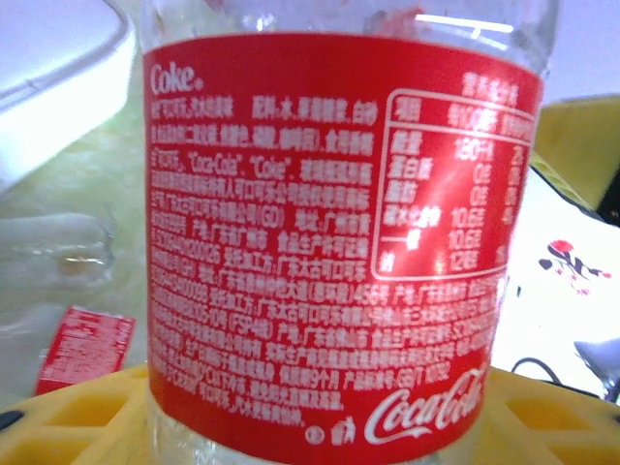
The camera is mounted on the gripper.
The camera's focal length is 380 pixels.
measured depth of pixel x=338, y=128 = 5 cm
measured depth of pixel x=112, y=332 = 26 cm
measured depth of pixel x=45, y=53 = 30 cm
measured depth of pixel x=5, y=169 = 30 cm
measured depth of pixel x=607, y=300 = 60 cm
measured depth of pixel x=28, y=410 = 6 cm
